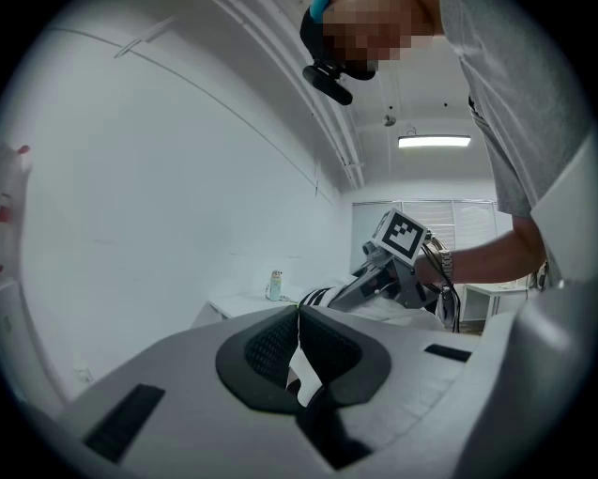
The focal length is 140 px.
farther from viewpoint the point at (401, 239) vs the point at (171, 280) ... The point at (171, 280)
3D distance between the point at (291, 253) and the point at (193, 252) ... 99.6 centimetres
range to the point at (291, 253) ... 155.0 centimetres
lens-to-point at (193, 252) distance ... 70.8 centimetres
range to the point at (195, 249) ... 71.8 centimetres
